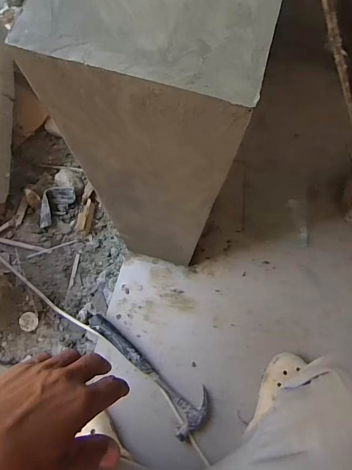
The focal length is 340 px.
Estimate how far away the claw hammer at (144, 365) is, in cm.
63.6
